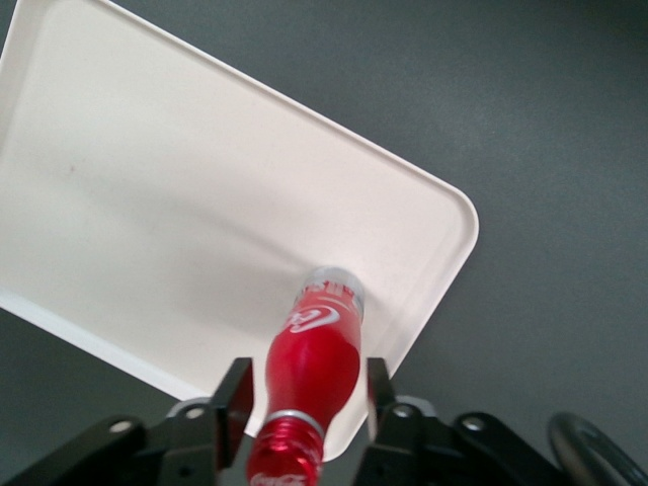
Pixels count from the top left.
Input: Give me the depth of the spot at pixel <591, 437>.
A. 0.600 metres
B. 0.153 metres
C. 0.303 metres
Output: B
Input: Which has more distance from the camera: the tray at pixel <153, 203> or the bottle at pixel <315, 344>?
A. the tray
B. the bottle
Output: A
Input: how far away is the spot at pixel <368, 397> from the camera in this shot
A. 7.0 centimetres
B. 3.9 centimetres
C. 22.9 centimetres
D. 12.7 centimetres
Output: D
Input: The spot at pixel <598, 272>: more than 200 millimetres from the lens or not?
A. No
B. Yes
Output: B
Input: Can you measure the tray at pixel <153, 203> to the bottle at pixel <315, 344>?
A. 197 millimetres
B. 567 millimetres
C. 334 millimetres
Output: A
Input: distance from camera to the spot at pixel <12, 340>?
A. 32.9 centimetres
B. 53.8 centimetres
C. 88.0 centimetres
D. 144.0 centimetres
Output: A
